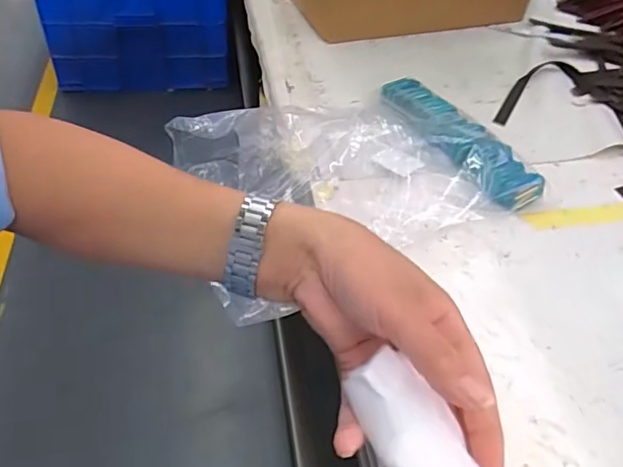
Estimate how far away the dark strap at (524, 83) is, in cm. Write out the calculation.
Endpoints: (493, 121), (579, 70)
Real size: about 13.7 cm
Size in the image = sqrt((579 - 493)^2 + (121 - 70)^2) = 100 px
Focal length: about 530 px
Distance = focal length * real size / size in the image = 530 * 13.7 / 100 = 72.6 cm
